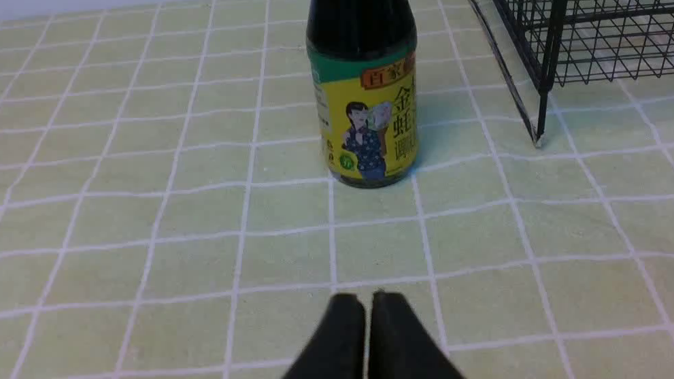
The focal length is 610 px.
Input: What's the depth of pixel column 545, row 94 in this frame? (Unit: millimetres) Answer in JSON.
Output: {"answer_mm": 334}
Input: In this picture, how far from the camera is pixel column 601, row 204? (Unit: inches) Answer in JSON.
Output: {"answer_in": 12.5}
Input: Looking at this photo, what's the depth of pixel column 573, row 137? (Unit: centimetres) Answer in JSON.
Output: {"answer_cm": 36.1}
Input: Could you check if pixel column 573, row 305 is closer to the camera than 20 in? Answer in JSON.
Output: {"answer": true}
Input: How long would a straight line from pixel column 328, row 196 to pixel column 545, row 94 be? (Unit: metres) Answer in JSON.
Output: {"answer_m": 0.132}
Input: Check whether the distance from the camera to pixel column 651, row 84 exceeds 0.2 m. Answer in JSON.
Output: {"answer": true}
